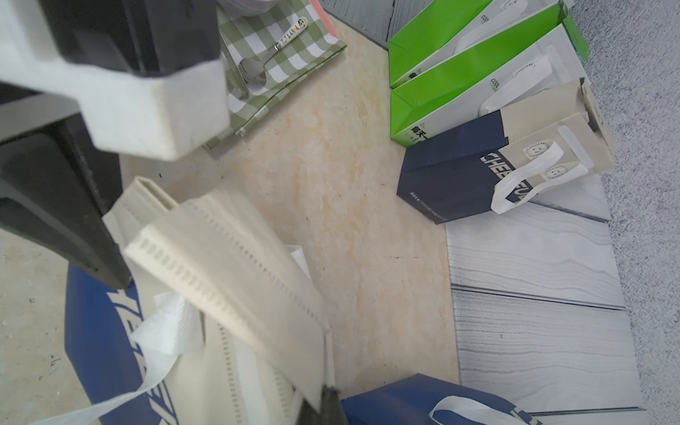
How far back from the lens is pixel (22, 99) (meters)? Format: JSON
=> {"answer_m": 0.099}
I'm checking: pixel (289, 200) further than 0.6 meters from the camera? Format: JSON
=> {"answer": false}
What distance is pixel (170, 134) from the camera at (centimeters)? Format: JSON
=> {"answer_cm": 7.6}
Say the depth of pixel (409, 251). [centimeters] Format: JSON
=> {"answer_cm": 53.5}
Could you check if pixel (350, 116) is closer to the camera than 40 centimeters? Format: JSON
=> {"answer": false}
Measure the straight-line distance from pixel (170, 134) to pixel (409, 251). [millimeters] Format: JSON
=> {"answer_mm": 495}
